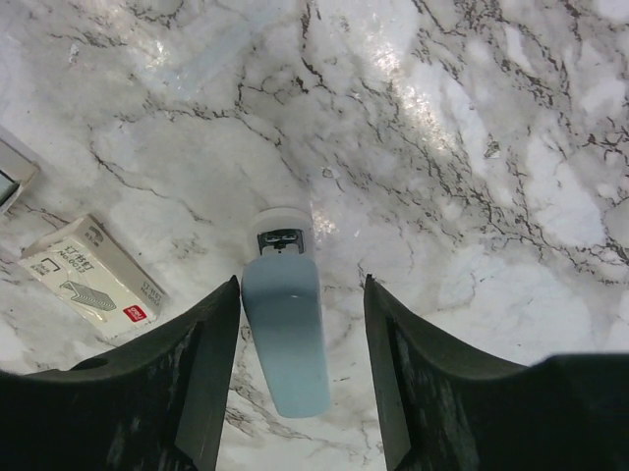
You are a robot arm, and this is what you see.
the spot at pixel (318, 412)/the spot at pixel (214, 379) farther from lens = the spot at pixel (318, 412)
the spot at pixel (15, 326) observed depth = 0.20 metres
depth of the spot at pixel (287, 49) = 0.14 metres
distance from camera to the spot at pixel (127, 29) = 0.13 metres
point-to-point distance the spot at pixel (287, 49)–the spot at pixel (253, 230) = 0.08 metres
